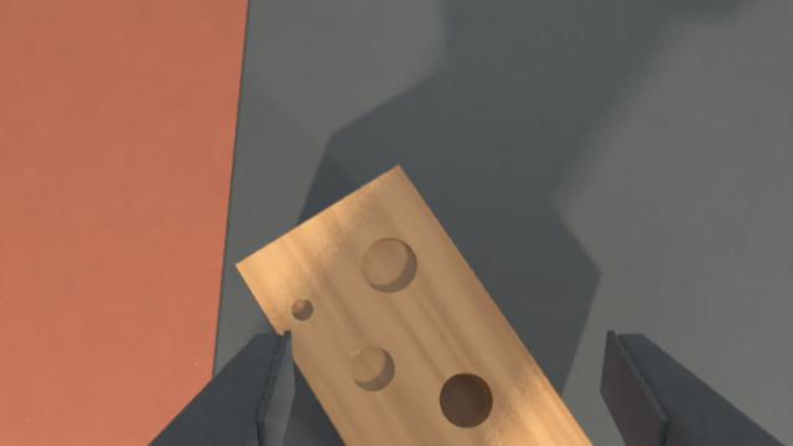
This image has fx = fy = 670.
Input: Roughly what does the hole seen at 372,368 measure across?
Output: 0.5 inches
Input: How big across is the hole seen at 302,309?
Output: 0.3 inches
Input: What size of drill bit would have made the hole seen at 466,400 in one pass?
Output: 0.6 inches
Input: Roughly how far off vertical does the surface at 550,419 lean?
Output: 90 deg
